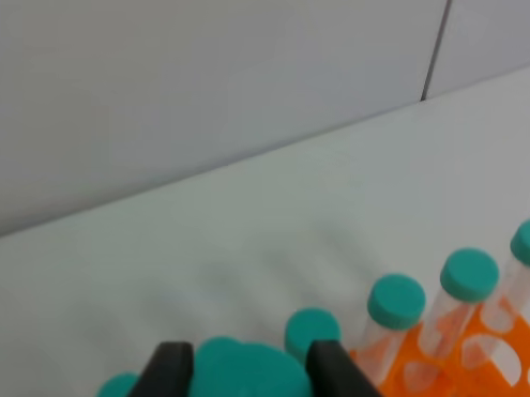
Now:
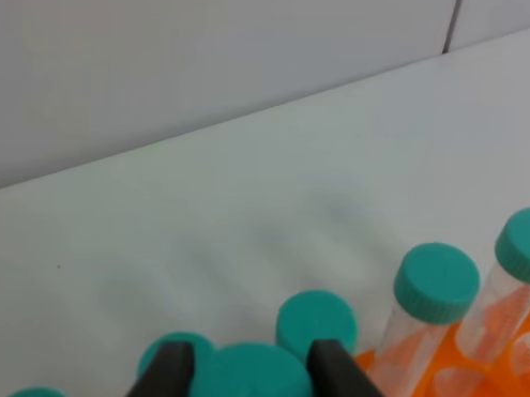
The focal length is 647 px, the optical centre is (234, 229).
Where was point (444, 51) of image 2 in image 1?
[422, 99]
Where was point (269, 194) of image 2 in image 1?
[275, 222]
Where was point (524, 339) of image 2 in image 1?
[473, 341]
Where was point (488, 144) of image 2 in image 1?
[455, 181]
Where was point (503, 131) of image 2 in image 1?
[468, 169]
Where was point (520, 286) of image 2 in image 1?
[461, 303]
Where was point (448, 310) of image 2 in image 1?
[404, 321]
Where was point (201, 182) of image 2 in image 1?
[220, 212]
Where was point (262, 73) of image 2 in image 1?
[269, 120]
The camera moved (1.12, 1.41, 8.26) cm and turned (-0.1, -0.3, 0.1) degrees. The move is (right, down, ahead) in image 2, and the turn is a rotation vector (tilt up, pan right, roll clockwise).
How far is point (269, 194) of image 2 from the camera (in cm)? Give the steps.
Match in image 1: (275, 222)
Lens distortion: small
With the camera's turn undone = (275, 222) rotated by (0.1, 0.3, -0.1) degrees = (278, 221)
Shift in y = 221 − 194 = 27 px
Pixels from centre = 221 − 229 = -8 px
Depth = (focal length × move down − pixels from centre × move ahead) ÷ shift = (647 × 1.41 − (-8) × 8.26) ÷ 27 = (912.27 − (-66.08)) ÷ 27 = 978.35 ÷ 27 = 36.2 cm
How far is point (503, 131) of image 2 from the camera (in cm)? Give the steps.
Match in image 1: (468, 169)
Lens distortion: small
With the camera's turn undone = (468, 169) rotated by (0.1, 0.3, -0.1) degrees = (472, 167)
Shift in y = 167 − 131 = 36 px
Pixels from centre = 167 − 229 = -62 px
Depth = (focal length × move down − pixels from centre × move ahead) ÷ shift = (647 × 1.41 − (-62) × 8.26) ÷ 36 = (912.27 − (-512.12)) ÷ 36 = 1424.39 ÷ 36 = 39.6 cm
